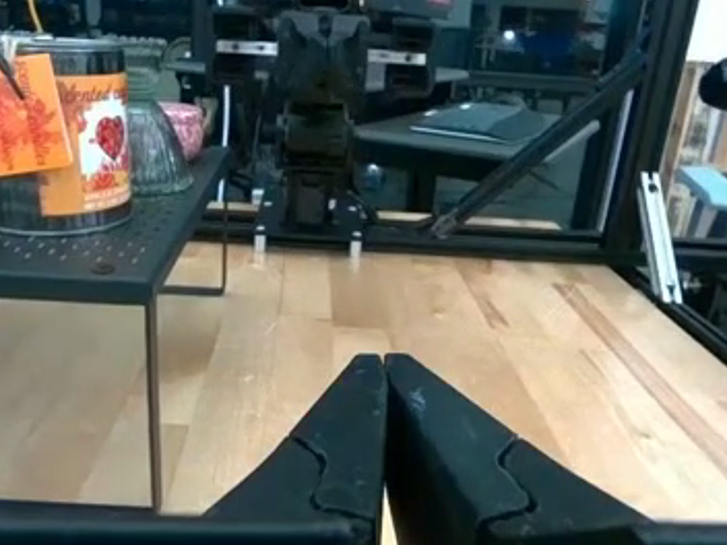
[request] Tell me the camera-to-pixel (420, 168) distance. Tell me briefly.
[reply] The camera is 1.166 meters from pixel (420, 168).
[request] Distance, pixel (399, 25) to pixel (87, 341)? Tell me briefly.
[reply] About 0.355 meters, straight-line.
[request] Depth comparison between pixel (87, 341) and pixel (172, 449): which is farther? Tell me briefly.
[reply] Pixel (87, 341) is more distant.
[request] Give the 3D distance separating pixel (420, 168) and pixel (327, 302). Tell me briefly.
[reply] 0.598 meters or so.
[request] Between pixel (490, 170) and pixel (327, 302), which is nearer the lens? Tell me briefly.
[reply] Looks like pixel (327, 302).
